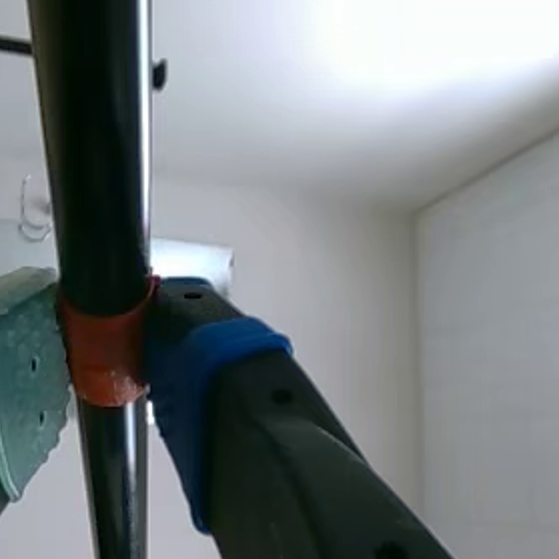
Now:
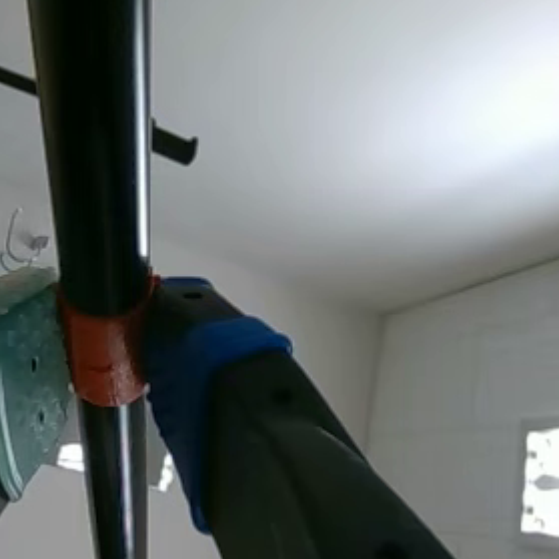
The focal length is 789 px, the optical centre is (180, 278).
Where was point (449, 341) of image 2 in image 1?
[483, 226]
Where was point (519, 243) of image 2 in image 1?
[537, 111]
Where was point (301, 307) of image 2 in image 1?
[328, 221]
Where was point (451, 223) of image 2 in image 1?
[462, 104]
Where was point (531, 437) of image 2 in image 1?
out of view
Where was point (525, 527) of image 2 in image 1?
out of view
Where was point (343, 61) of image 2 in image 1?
out of view
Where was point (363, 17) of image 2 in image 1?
out of view
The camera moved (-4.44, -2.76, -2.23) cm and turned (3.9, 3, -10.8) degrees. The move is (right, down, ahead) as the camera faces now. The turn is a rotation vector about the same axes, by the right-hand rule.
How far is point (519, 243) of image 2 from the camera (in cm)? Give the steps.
In image 1: (537, 111)
Lens distortion: small
With the camera's turn undone = (537, 111) rotated by (-3.9, -3, 10.8) degrees = (505, 233)
Parallax in x = 505 - 519 = -14 px
Pixels from centre = 505 - 180 = 325 px
Depth = (focal length * move right - pixels from centre * move ahead) / parallax = (789 * (-4.44) - 325 * (-2.23)) / (-14) = (-3503.16 - (-724.75)) / (-14) = -2778.41 / (-14) = 198.5 cm
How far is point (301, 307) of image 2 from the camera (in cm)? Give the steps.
In image 1: (328, 221)
Lens distortion: small
With the camera's turn undone = (328, 221) rotated by (-3.9, -3, 10.8) degrees = (289, 299)
Parallax in x = 289 - 301 = -12 px
Pixels from centre = 289 - 180 = 109 px
Depth = (focal length * move right - pixels from centre * move ahead) / parallax = (789 * (-4.44) - 109 * (-2.23)) / (-12) = (-3503.16 - (-243.07)) / (-12) = -3260.09 / (-12) = 271.7 cm
